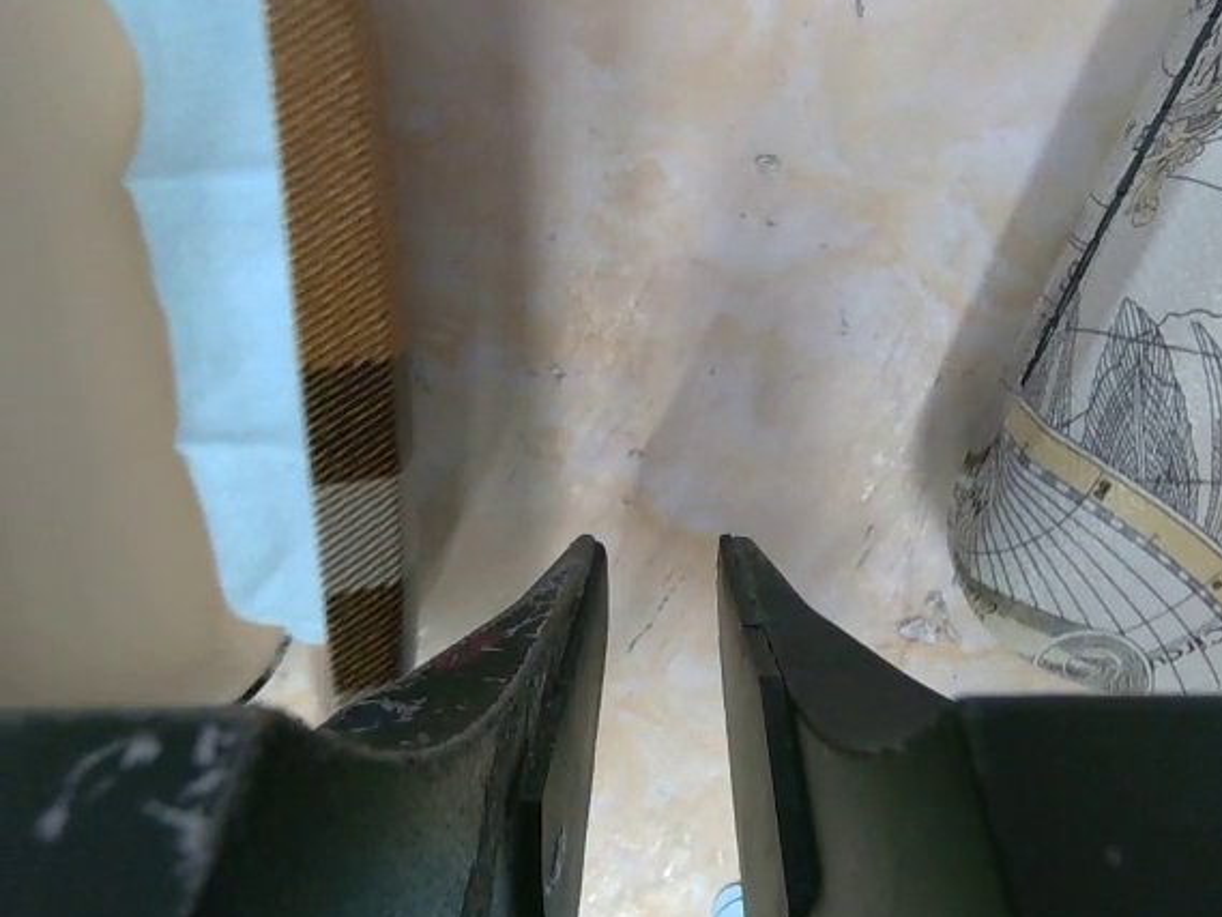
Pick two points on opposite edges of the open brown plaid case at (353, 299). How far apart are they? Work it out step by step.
True span: about 1.2 cm
Opposite edges: (295, 305), (391, 296)
Span in the image = sqrt((391 - 295)^2 + (305 - 296)^2) = 96 px
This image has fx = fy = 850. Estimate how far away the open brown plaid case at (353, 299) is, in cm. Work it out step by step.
Distance from the camera = focal length * true span / span in the image = 850 * 1.2 / 96 = 10.6 cm
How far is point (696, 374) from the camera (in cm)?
16.1
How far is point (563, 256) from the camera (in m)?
0.16
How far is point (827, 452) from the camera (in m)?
0.16
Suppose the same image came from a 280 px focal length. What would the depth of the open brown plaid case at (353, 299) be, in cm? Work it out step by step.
Distance from the camera = focal length * true span / span in the image = 280 * 1.2 / 96 = 3.5 cm
